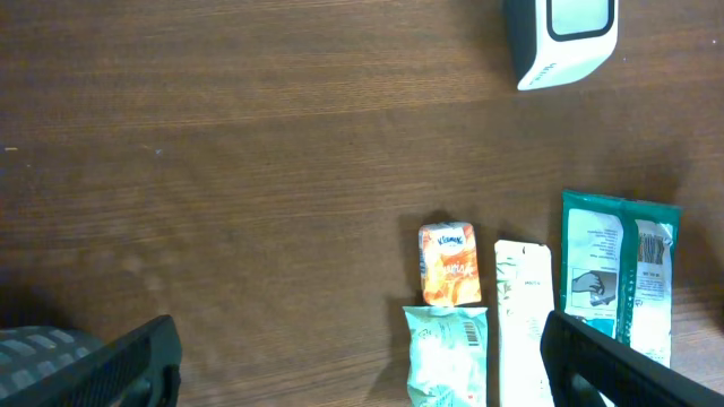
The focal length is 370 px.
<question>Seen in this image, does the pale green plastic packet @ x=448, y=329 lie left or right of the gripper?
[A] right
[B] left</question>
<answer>A</answer>
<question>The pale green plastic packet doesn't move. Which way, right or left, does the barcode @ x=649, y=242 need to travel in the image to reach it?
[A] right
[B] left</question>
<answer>B</answer>
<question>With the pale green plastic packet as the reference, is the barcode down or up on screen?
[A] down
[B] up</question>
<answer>B</answer>
